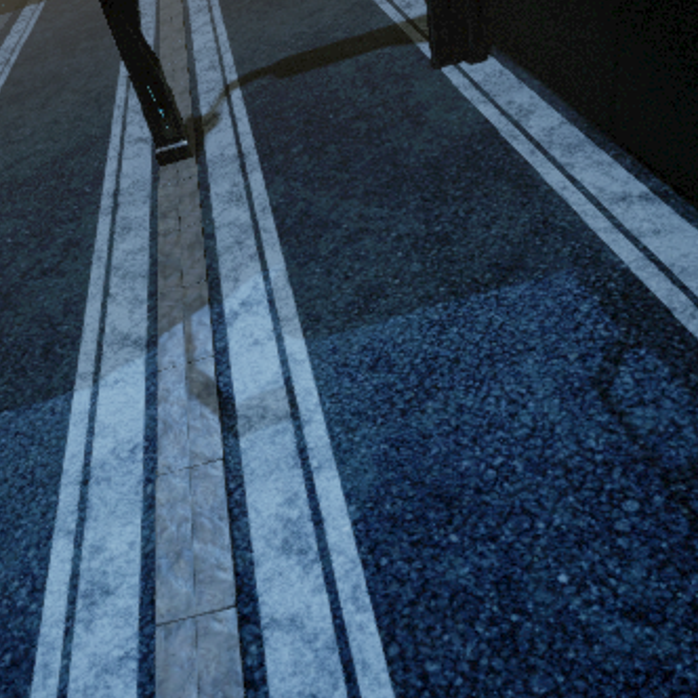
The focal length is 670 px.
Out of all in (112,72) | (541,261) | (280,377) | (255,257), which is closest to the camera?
(280,377)

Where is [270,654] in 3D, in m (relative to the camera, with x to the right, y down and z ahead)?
(-0.50, 1.87, 4.03)

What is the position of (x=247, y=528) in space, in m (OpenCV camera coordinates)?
(-0.75, 1.29, 4.72)

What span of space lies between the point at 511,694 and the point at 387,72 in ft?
28.8

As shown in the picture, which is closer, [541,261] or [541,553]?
[541,553]

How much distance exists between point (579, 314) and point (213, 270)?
12.1 ft

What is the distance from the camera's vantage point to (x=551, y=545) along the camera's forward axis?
168 inches

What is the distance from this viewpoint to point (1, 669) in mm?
4158

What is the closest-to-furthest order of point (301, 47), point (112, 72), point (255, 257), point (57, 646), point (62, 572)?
point (57, 646) → point (62, 572) → point (255, 257) → point (301, 47) → point (112, 72)

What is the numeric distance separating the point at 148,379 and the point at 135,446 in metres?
0.82

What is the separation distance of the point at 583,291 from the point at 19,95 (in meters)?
12.3

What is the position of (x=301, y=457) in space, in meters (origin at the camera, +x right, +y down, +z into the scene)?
(-0.38, 0.83, 5.09)

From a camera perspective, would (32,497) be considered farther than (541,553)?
Yes

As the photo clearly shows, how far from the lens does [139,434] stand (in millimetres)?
5583

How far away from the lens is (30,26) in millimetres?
17568

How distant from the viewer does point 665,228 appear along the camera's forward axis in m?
6.35

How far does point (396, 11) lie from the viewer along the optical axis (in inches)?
475

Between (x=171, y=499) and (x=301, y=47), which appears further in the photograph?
(x=301, y=47)

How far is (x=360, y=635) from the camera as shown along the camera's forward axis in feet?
13.2

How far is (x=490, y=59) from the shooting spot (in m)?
9.75

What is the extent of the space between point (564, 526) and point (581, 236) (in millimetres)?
3096

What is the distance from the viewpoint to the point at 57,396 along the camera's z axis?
608cm

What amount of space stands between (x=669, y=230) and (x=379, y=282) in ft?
8.34
